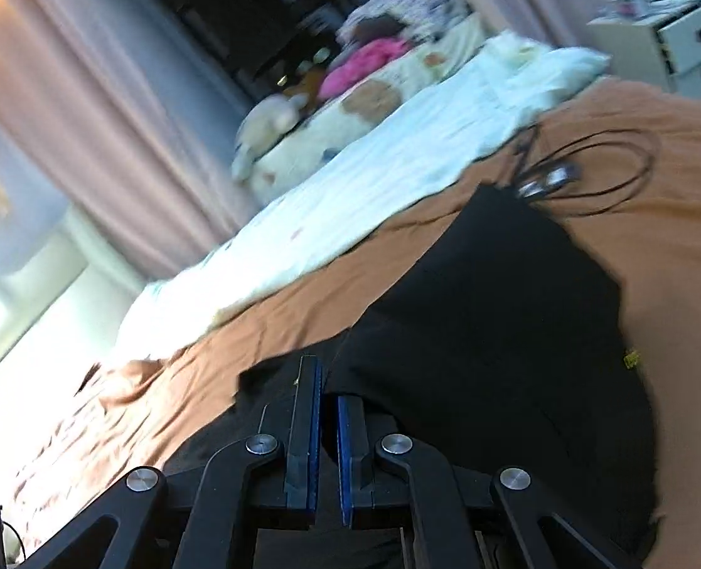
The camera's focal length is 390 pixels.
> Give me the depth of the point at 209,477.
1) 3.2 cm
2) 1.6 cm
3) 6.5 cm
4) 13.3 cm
3
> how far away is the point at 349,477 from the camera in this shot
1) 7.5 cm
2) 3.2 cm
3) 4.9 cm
1
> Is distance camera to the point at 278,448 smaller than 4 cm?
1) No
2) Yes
1
